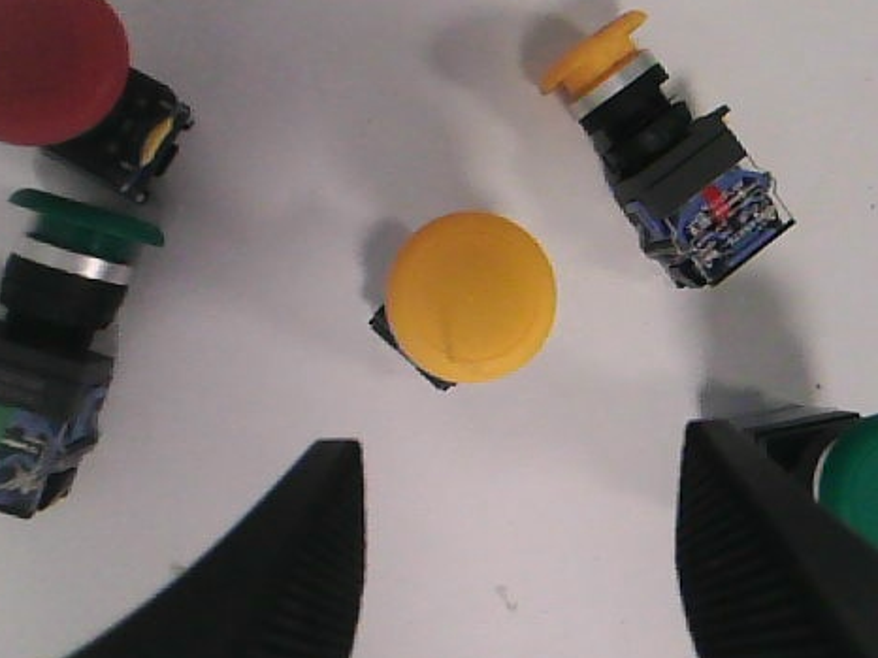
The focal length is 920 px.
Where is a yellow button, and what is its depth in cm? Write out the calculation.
Position in the image: (470, 296)
Edges: (471, 212), (471, 381)
Size in the image = 381 - 212 = 169 px
True size: about 3.9 cm
Distance from the camera = focal length * true size / size in the image = 920 * 3.9 / 169 = 21.2 cm
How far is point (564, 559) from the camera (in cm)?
28.8
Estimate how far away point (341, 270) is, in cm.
28.5
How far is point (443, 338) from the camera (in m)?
0.207
